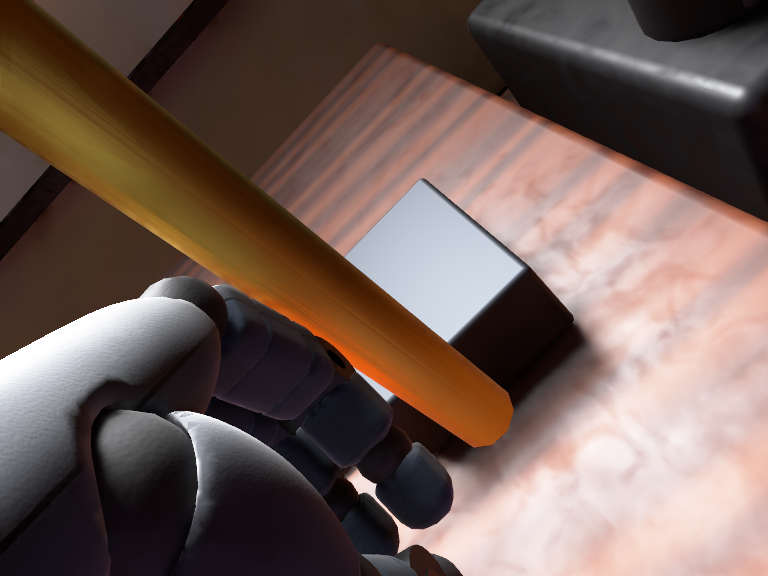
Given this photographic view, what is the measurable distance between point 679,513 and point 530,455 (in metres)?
0.079

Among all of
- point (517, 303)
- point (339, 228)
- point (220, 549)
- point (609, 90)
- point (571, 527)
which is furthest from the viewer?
point (339, 228)

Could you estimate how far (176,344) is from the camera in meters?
0.091

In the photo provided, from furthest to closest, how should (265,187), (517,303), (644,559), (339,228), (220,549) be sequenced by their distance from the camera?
(265,187)
(339,228)
(517,303)
(644,559)
(220,549)

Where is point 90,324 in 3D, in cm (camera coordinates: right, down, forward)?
(-4.2, 0.5, 8.6)

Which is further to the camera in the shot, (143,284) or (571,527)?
(143,284)

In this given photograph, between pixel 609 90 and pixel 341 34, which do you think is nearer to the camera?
pixel 609 90

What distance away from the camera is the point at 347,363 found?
0.505 feet

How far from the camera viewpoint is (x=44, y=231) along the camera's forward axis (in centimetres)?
148.5

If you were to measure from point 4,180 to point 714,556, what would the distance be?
146.2cm

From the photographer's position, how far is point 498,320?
32.6cm

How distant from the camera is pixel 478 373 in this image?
0.711 feet

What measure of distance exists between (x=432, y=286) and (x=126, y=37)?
1.178 meters

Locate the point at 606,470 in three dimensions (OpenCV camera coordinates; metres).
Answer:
(0.109, 0.090, 0.295)

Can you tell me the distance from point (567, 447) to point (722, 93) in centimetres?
23.2

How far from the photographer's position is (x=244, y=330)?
0.386 ft

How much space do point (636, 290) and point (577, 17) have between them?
273 mm

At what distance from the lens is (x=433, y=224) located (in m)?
0.386

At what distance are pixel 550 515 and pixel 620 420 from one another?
0.059 m

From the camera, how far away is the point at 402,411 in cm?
33.4

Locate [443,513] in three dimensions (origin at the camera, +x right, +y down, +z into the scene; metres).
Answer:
(0.014, 0.054, 0.143)

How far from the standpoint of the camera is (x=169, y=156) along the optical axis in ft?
0.437

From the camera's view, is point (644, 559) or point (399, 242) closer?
point (644, 559)
